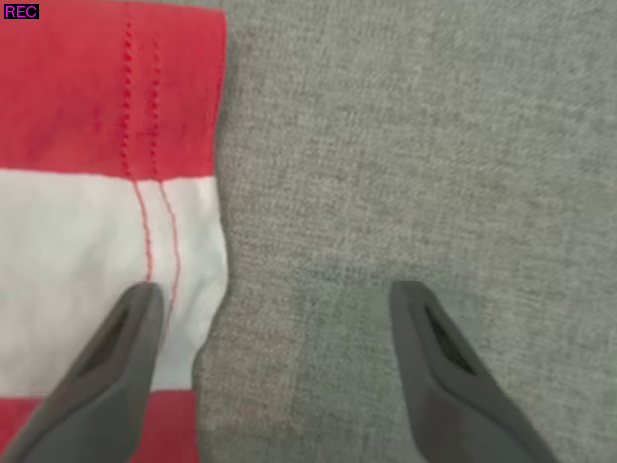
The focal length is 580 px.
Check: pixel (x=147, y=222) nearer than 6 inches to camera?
yes
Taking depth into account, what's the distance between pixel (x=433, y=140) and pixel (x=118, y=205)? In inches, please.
2.5
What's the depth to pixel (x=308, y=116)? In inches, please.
4.7
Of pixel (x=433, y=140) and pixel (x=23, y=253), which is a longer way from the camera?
pixel (x=433, y=140)
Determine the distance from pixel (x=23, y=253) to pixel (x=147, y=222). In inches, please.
0.9
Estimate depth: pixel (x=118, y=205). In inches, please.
4.0
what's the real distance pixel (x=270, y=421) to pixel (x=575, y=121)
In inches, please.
3.3
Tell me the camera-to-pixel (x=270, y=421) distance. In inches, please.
4.5
